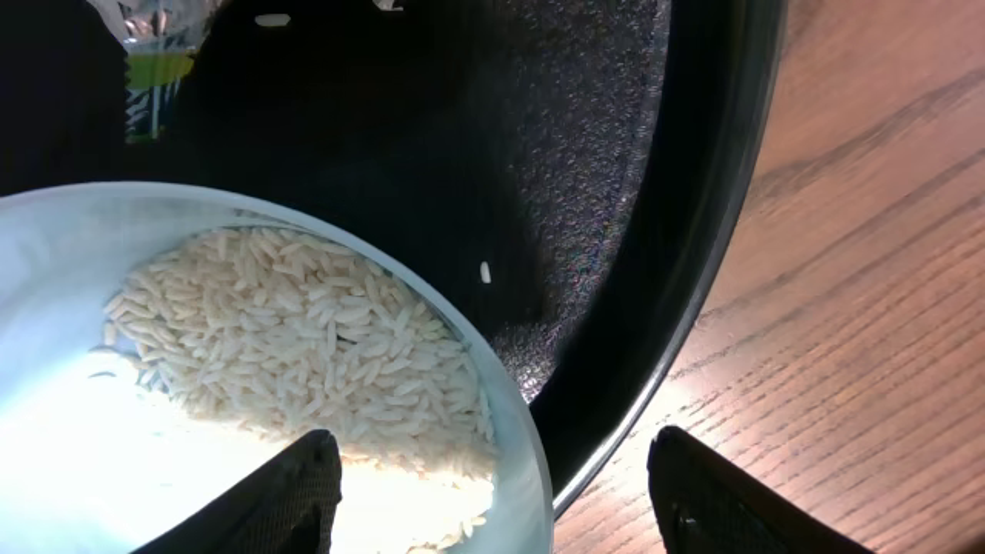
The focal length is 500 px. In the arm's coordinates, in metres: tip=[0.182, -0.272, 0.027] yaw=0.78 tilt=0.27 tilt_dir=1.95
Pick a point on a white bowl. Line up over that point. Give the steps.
White bowl: at (86, 499)
Spot straight below the gripper: (488, 440)
Error right in the picture ≈ -0.089 m
Error up in the picture ≈ -0.020 m
Picture right, in the arm's axes = (cos(yaw), sin(yaw)) = (cos(0.78), sin(0.78)) = (0.711, 0.703)
Picture up, in the arm's axes = (-sin(yaw), cos(yaw)) = (-0.703, 0.711)
Move = error right × picture right + error up × picture up = -0.089 × (0.711, 0.703) + (-0.020) × (-0.703, 0.711) = (-0.049, -0.077) m
Goal = tip + move = (0.182, -0.272) + (-0.049, -0.077) = (0.133, -0.349) m
Length of the move = √((-0.049)² + (-0.077)²) = 0.091 m
Lined up before the move (within 0.02 m)? 0.091 ≥ 0.02, so no
